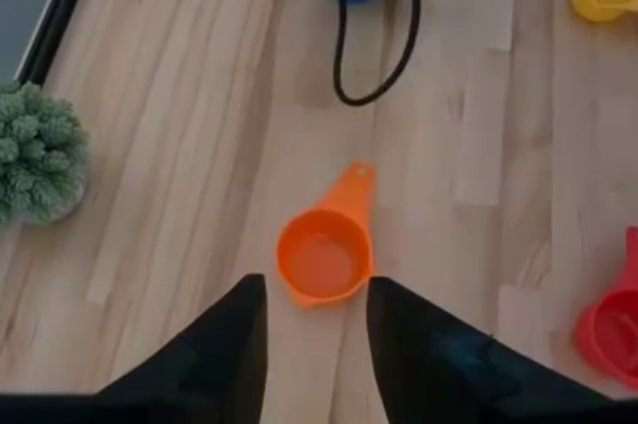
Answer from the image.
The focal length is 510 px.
What is the depth gap between the gripper fingertips and the orange cup located at (323, 256), along the approach direction only in centimetres? Number only.

34.9

